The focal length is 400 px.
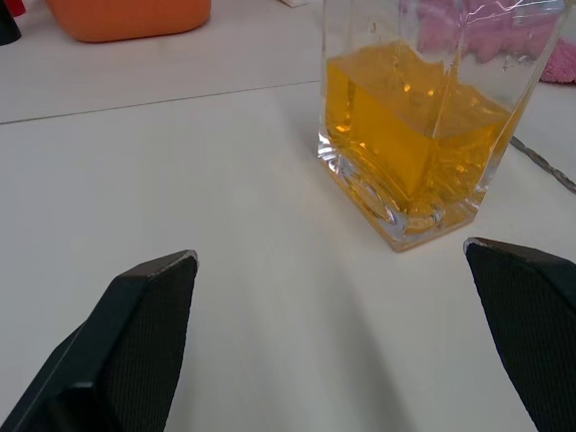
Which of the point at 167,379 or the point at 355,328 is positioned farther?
the point at 355,328

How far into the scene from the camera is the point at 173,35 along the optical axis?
0.412 meters

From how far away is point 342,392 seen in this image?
150 millimetres

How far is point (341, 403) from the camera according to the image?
14.7 cm

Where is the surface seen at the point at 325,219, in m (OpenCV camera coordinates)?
(0.019, 0.002, 0.216)

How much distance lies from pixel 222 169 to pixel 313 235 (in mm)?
78

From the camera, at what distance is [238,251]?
0.200 metres

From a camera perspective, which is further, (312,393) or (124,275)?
(312,393)

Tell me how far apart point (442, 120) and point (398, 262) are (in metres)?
0.072

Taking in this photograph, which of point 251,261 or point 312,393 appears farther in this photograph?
point 251,261

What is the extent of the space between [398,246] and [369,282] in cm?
2.5

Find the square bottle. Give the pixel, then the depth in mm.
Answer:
[431, 111], 158 mm

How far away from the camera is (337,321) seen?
0.172 m

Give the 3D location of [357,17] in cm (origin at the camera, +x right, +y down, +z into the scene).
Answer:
(3.1, -9.0, 17.9)

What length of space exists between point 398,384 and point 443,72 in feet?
0.393

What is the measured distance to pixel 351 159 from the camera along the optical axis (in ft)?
0.719

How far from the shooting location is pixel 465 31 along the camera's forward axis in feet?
0.440

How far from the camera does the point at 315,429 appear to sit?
0.141 meters
